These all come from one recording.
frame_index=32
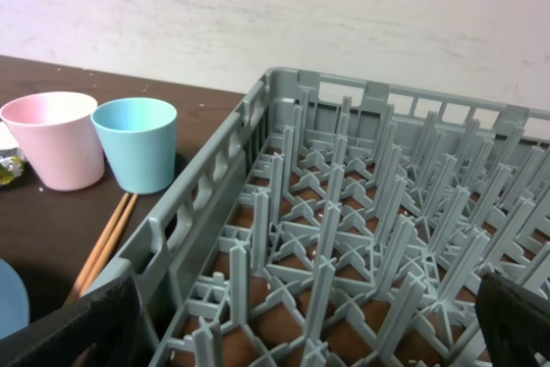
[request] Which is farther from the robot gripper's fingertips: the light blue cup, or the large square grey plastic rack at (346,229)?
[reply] the light blue cup
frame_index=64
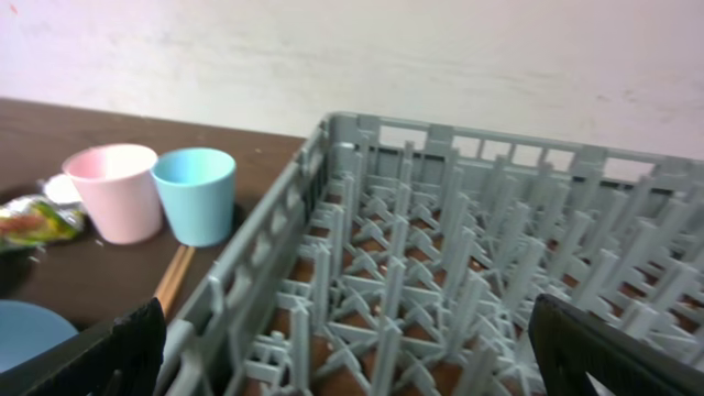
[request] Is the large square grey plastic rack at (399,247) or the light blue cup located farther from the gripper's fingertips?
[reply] the light blue cup
